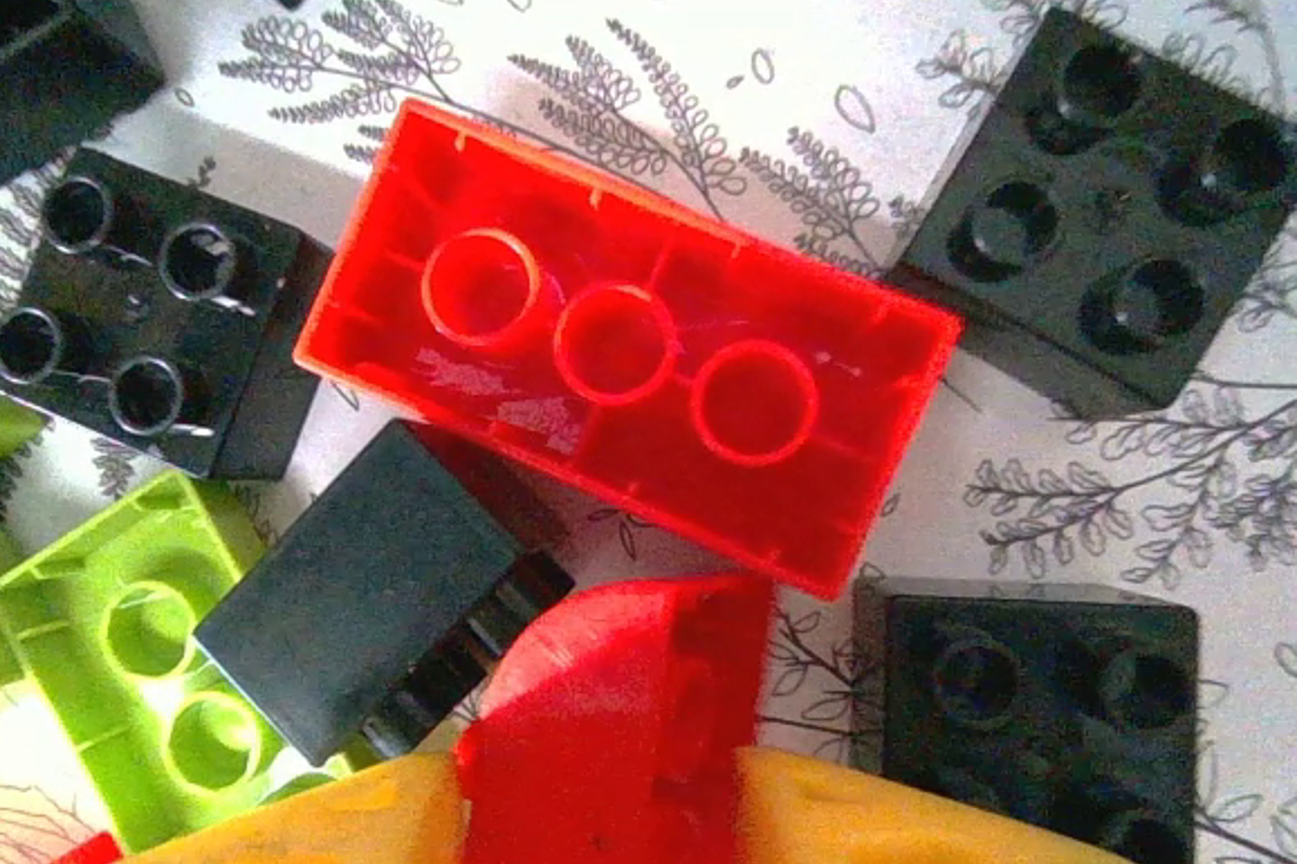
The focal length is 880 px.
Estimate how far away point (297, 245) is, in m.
0.101
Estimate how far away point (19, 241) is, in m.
0.125
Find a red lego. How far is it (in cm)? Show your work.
Location: (730, 387)
Endpoints: (353, 219), (897, 461)
Size in the image = √((897 - 353)² + (461 - 219)²) = 595 px
True size ≈ 6.3 cm
Depth = focal length · true size / size in the image = 880 · 6.3 / 595 = 9.3 cm
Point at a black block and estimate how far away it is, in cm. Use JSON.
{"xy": [3, 39], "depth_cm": 10.5}
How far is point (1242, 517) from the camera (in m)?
0.106
